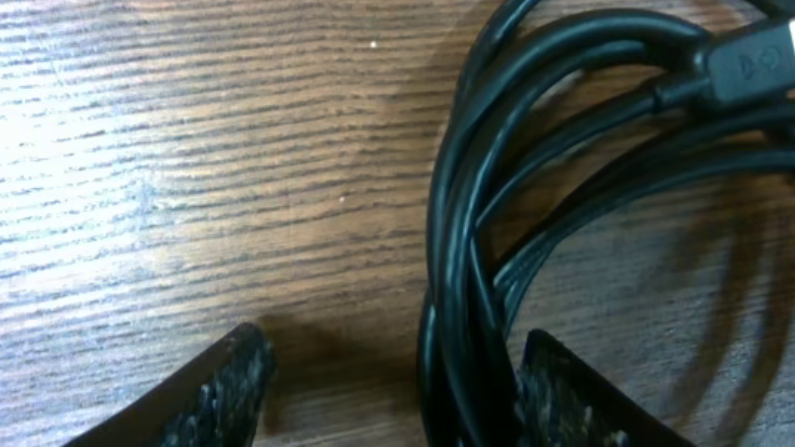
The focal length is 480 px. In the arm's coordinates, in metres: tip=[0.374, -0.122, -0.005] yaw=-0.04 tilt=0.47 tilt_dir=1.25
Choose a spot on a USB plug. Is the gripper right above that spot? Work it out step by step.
USB plug: pixel (791, 51)
Spot straight below the gripper: (388, 338)
Error right in the picture ≈ 0.079 m
Error up in the picture ≈ 0.060 m
Picture right, in the arm's axes = (cos(yaw), sin(yaw)) = (cos(-0.04), sin(-0.04)) = (0.999, -0.040)
Picture up, in the arm's axes = (-sin(yaw), cos(yaw)) = (0.040, 0.999)
Move = error right × picture right + error up × picture up = 0.079 × (0.999, -0.040) + 0.060 × (0.040, 0.999) = (0.081, 0.057) m
Target = tip + move = (0.374, -0.122) + (0.081, 0.057) = (0.455, -0.065) m
Length of the move = √(0.081² + 0.057²) = 0.099 m
Lined up (within 0.02 m)? 0.099 ≥ 0.02, so no
